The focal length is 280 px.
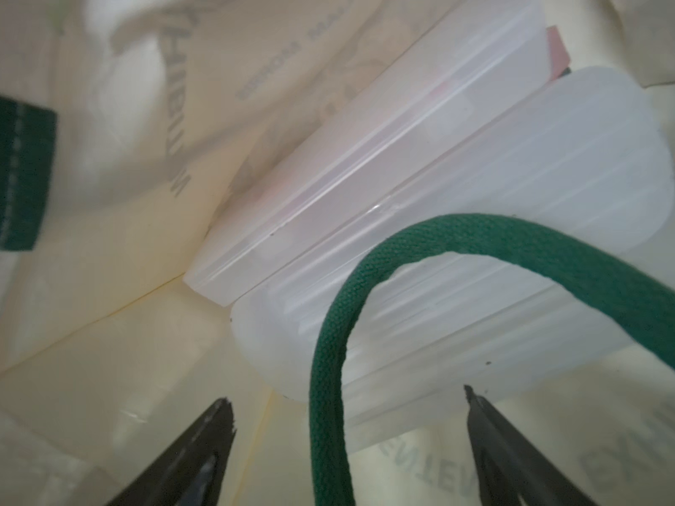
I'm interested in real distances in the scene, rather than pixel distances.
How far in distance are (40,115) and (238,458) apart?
162 mm

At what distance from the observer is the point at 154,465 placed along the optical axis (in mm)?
69

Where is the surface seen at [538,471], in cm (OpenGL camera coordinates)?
(4.6, -4.6, -6.3)

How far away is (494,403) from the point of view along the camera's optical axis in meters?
0.142

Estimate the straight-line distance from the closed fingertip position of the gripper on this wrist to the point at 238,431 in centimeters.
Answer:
10.1

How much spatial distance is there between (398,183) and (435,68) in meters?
0.045

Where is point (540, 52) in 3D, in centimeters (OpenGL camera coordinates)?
(7.7, 7.1, -10.3)

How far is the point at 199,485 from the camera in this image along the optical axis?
0.082 meters

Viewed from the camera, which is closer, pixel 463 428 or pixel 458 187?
pixel 458 187

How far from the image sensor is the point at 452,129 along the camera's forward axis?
0.118 metres

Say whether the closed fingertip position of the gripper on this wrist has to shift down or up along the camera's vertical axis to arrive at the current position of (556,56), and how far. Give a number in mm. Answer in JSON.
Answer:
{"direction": "up", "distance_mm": 120}

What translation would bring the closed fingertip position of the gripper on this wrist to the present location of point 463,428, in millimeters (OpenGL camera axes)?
(69, -45, -67)

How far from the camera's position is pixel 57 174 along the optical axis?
0.080 m

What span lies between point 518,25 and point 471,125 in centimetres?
3.4

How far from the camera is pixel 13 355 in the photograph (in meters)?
0.104

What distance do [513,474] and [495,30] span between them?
13.5 cm

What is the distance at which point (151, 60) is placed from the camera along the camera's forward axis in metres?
0.081

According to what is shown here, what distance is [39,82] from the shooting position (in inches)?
2.58

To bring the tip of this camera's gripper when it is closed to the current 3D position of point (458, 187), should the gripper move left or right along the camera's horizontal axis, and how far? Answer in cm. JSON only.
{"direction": "right", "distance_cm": 4.9}

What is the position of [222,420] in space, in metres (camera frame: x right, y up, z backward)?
(-0.035, -0.048, -0.090)

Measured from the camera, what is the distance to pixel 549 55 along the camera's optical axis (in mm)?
104

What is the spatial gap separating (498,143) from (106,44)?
0.132m

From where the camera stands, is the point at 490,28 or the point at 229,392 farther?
the point at 229,392

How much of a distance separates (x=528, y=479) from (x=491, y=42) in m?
0.130

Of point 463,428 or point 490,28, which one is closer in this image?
point 490,28
